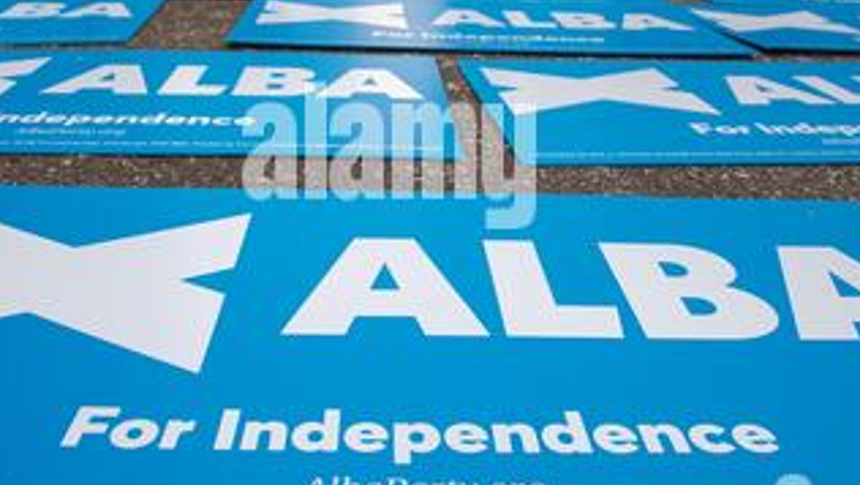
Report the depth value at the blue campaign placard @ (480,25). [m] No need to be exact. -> 1.64 m
